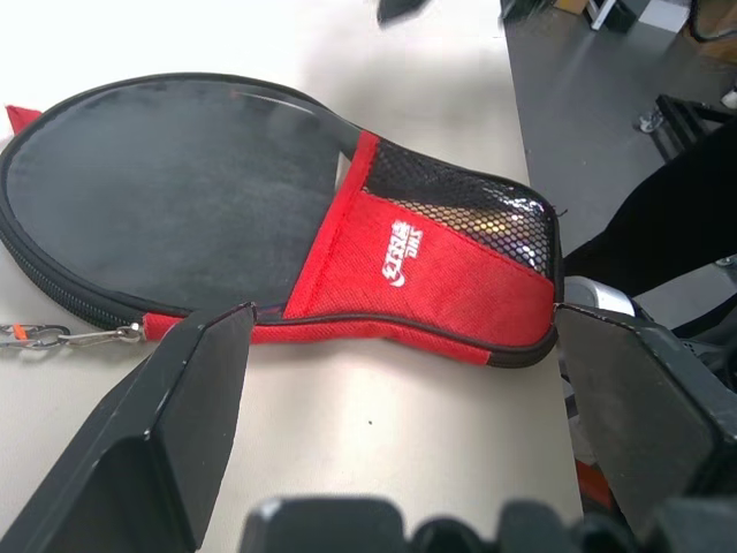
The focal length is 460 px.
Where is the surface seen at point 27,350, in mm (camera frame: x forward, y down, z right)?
(172, 27, -132)

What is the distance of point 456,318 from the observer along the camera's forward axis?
0.196 metres

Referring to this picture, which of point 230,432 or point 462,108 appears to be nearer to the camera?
point 230,432

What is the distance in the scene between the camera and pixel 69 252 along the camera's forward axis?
0.179 m

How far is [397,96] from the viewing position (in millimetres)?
334

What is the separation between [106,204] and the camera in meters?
0.197

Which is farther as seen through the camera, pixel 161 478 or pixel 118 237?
pixel 118 237

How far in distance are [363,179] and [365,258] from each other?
51 mm

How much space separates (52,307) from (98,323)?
25 millimetres

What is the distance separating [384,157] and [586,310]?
168mm

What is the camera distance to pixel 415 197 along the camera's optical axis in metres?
0.228

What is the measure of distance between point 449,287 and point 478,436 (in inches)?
2.52

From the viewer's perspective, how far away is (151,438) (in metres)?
0.058

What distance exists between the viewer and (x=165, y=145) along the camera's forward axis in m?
0.226

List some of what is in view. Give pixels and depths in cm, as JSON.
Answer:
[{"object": "red panel", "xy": [405, 270], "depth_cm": 20.3}]

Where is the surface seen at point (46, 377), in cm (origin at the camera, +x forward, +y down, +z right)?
(16.8, 3.7, -12.1)

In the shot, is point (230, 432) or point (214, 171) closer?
point (230, 432)

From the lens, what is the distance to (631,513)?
0.241 feet
